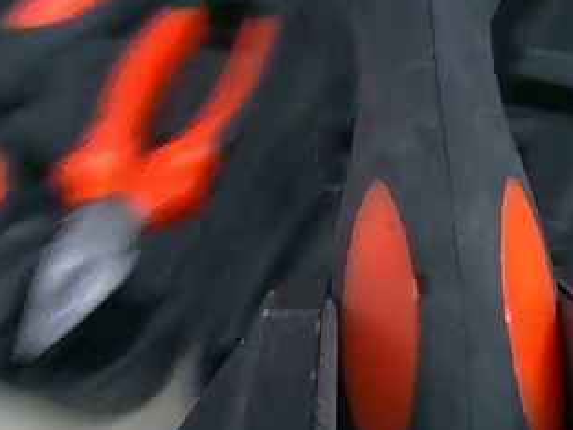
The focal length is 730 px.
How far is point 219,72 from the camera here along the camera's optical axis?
255mm

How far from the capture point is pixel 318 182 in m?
0.217

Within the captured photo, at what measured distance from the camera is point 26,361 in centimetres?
19.1

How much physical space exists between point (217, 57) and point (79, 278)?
96mm

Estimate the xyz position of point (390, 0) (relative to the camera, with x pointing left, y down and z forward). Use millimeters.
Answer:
(-15, -31, 105)

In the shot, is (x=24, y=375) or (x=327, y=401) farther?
(x=24, y=375)

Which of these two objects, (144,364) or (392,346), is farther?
(144,364)

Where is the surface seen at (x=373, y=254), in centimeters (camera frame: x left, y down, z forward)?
(-1.0, 0.4, 8.1)

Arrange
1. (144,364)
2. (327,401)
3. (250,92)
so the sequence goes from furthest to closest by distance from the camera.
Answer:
(250,92)
(144,364)
(327,401)

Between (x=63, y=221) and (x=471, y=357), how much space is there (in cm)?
17.1

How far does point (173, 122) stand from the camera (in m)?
0.244

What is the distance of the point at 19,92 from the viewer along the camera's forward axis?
0.251m

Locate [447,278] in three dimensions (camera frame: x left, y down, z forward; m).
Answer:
(-0.017, 0.007, 0.074)

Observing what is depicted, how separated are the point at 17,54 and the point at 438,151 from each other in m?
0.211

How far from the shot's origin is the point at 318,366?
68 millimetres

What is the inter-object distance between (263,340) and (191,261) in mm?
132

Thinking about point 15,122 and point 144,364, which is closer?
point 144,364

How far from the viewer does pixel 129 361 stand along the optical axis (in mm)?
188

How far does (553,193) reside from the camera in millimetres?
219

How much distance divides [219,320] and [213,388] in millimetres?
123

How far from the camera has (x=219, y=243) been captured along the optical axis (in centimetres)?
20.5

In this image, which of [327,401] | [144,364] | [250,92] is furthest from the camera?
[250,92]
